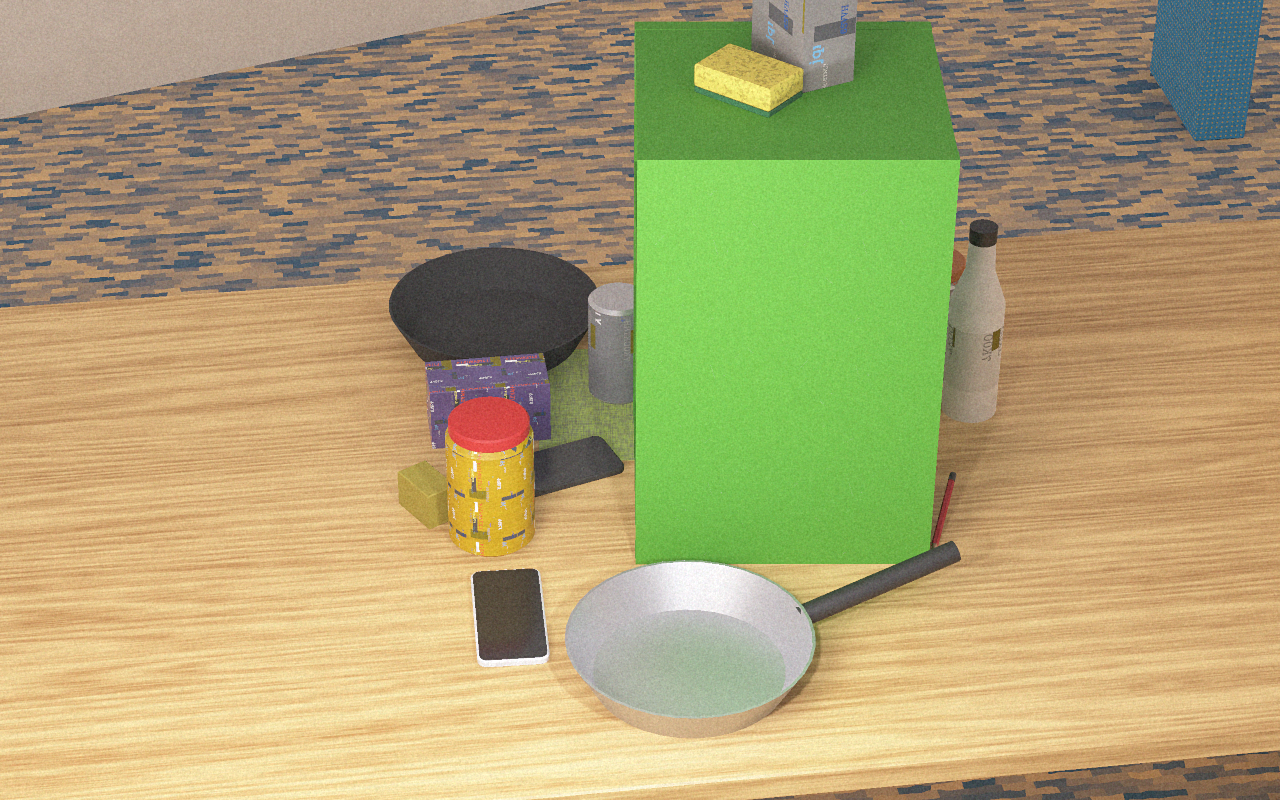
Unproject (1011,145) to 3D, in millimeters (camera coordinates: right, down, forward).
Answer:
(667, -457, 4996)

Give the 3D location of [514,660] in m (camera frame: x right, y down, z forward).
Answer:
(-0.121, 0.252, 2.690)

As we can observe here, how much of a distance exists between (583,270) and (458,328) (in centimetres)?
19.6

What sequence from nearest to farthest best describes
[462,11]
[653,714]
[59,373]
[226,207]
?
[653,714], [59,373], [226,207], [462,11]

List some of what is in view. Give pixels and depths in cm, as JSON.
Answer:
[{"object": "jar", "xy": [490, 476], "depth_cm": 277.4}, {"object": "phone", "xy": [509, 618], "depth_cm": 274.2}]

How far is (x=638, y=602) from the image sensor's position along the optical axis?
9.021ft

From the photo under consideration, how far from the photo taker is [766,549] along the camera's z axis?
2819 mm

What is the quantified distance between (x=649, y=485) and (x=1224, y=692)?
1.947 ft

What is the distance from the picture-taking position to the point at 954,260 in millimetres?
3060

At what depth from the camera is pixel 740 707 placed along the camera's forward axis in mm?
2639

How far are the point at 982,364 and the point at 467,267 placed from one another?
2.078 feet

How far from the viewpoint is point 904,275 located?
2638mm

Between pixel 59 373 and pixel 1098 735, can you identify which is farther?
pixel 59 373

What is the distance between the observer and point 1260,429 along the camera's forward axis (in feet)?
9.96

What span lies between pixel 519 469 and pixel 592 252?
1923mm

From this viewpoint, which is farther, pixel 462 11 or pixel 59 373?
pixel 462 11

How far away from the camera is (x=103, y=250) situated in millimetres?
4679

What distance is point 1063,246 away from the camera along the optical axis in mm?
3354
